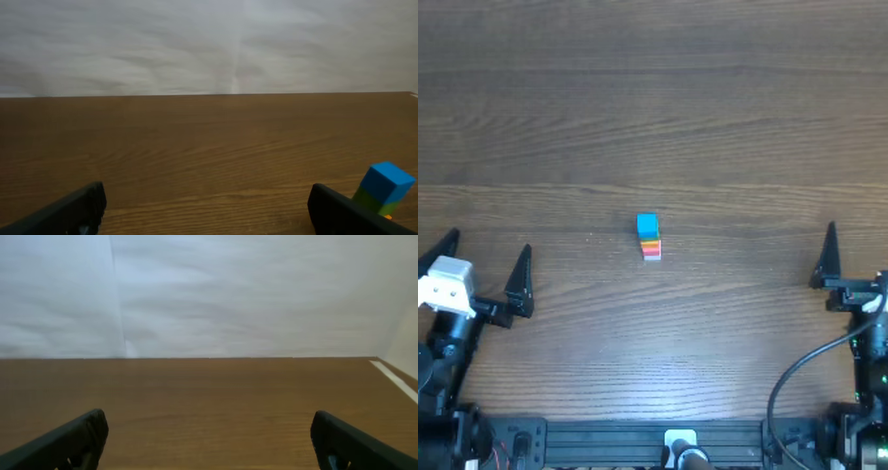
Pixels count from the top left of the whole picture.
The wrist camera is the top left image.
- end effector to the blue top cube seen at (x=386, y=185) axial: 10.3 centimeters
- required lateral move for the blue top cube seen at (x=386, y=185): right
